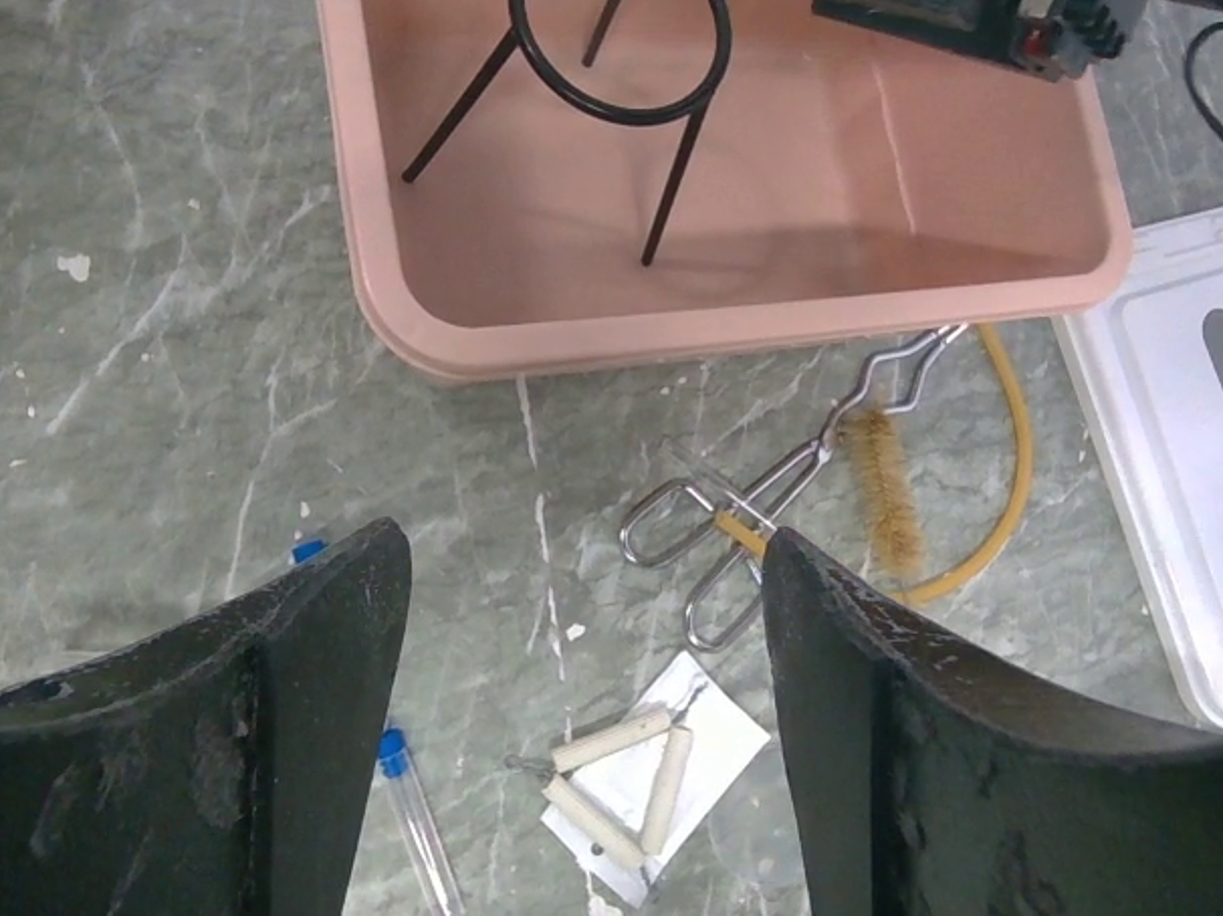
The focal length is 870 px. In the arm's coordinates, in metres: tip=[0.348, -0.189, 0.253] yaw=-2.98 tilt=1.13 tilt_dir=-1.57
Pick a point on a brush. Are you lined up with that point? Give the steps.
Brush: at (868, 430)
Where the gripper would land if it went straight down: (430, 590)
Error right in the picture ≈ 0.208 m
Error up in the picture ≈ 0.083 m
Picture right, in the arm's axes = (cos(yaw), sin(yaw)) = (cos(-2.98), sin(-2.98)) = (-0.987, -0.161)
Picture up, in the arm's axes = (-sin(yaw), cos(yaw)) = (0.161, -0.987)
Move = error right · picture right + error up · picture up = 0.208 · (-0.987, -0.161) + 0.083 · (0.161, -0.987) = (-0.192, -0.115) m
New position = tip + move = (0.348, -0.189) + (-0.192, -0.115) = (0.156, -0.304) m
Length of the move = √((-0.192)² + (-0.115)²) = 0.224 m
Lined up (within 0.02 m)? 0.224 ≥ 0.02, so no
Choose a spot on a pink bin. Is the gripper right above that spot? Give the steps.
Pink bin: at (897, 204)
Where the gripper would land if it went straight down: (430, 590)
Error right in the picture ≈ 0.225 m
Error up in the picture ≈ 0.203 m
Picture right, in the arm's axes = (cos(yaw), sin(yaw)) = (cos(-2.98), sin(-2.98)) = (-0.987, -0.161)
Picture up, in the arm's axes = (-sin(yaw), cos(yaw)) = (0.161, -0.987)
Move = error right · picture right + error up · picture up = 0.225 · (-0.987, -0.161) + 0.203 · (0.161, -0.987) = (-0.189, -0.237) m
New position = tip + move = (0.348, -0.189) + (-0.189, -0.237) = (0.159, -0.426) m
Length of the move = √((-0.189)² + (-0.237)²) = 0.303 m
Lined up (within 0.02 m)? 0.303 ≥ 0.02, so no
